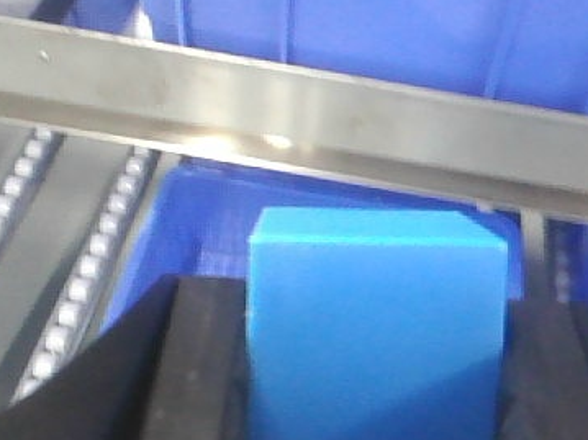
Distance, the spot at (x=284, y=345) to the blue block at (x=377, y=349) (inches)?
0.5 in.
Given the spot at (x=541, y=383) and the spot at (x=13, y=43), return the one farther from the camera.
The spot at (x=13, y=43).
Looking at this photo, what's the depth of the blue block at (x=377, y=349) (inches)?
4.3 in.
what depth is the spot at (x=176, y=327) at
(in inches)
4.1 in.
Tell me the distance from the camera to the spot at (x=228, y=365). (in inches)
3.9 in.
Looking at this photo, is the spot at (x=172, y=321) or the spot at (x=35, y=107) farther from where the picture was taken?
The spot at (x=35, y=107).
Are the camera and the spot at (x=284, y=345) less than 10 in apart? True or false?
True.
